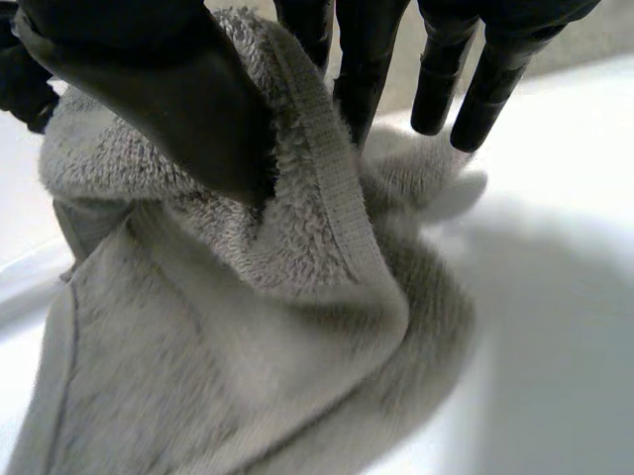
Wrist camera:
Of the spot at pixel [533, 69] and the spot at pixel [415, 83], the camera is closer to the spot at pixel [533, 69].
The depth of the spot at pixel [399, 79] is 26.4 inches.
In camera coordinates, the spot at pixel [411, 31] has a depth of 24.6 inches.
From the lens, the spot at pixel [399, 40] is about 25.2 inches away.
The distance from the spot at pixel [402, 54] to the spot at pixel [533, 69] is 7.9 inches.
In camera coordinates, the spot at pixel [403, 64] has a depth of 25.8 inches.
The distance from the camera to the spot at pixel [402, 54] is 25.5 inches.
